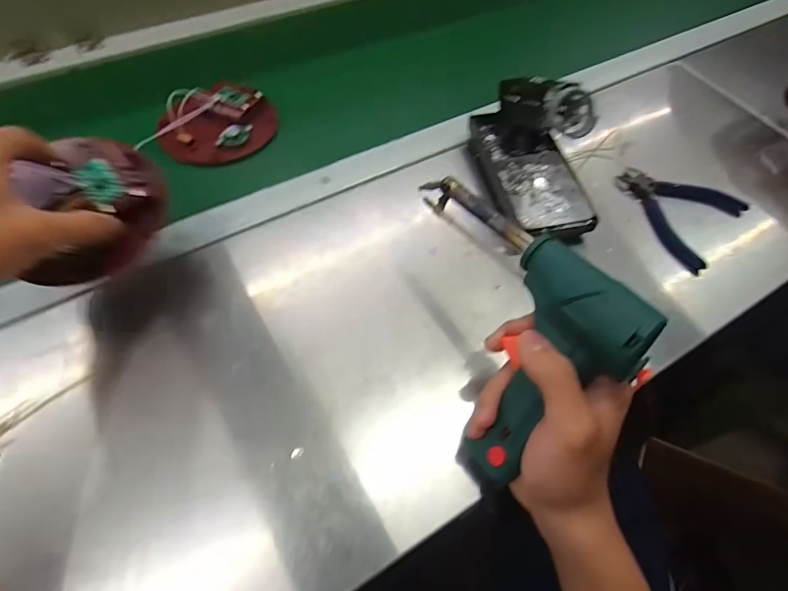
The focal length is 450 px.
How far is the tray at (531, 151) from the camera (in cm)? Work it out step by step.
Edges: (535, 76), (535, 235)
Physical size ≈ 14.6 cm
Size in pixels = 235 - 76 = 159 px
Depth = focal length · physical size / size in pixels = 450 · 14.6 / 159 = 41.3 cm
